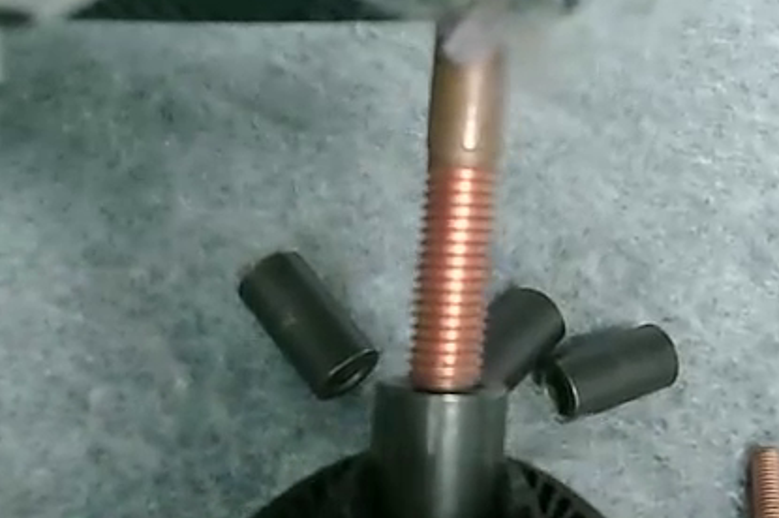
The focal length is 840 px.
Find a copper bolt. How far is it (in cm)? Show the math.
Pixel: (468, 91)
Opposite edges: (444, 392), (469, 62)
Apparent span = √((469 - 444)² + (392 - 62)²) = 331 px
Actual span ≈ 4.6 cm
Depth = focal length · actual span / apparent span = 840 · 4.6 / 331 = 11.7 cm
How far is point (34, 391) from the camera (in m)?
0.18
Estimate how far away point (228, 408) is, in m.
0.19
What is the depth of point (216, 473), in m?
0.18
